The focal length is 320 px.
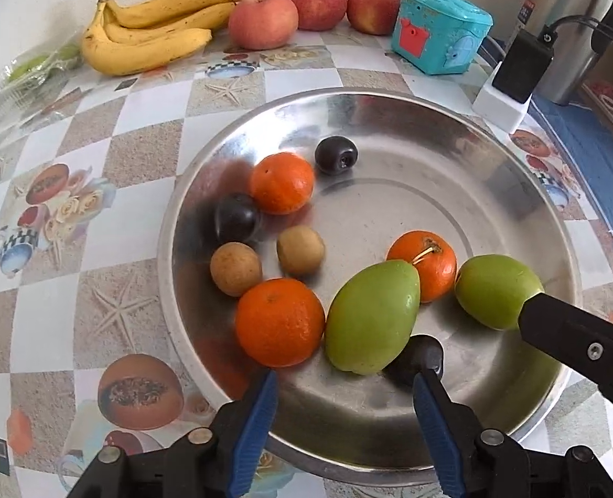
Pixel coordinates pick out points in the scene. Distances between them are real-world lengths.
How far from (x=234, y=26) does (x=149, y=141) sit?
0.159 meters

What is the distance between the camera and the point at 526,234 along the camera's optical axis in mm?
180

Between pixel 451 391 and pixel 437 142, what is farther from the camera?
pixel 437 142

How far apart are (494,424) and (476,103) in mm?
283

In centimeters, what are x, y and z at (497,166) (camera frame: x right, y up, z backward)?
(13.2, 6.2, -19.3)

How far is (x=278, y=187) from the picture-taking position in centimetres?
16.9

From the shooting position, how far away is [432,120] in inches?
8.18

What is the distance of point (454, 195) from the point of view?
205 mm

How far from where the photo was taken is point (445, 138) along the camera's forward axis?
20.9 cm

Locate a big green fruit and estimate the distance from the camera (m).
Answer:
(371,316), 0.125 m

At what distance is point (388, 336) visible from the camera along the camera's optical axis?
0.408 feet

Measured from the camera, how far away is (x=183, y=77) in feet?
0.875

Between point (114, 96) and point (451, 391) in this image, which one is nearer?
point (451, 391)

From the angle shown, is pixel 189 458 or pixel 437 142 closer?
pixel 189 458

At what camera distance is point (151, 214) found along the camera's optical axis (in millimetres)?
192

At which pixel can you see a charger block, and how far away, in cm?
[520,67], 20.9 cm

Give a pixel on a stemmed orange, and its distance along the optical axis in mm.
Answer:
(429, 264), 143 mm

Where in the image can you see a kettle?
[578, 4]

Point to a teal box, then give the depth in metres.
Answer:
[442,39], 0.248 metres

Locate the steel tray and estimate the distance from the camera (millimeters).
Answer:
[442,193], 206 millimeters

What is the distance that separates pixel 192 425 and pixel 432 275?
0.452 feet

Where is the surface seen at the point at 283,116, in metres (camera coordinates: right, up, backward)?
(-0.016, 0.087, -0.198)

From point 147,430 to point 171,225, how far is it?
0.104 m
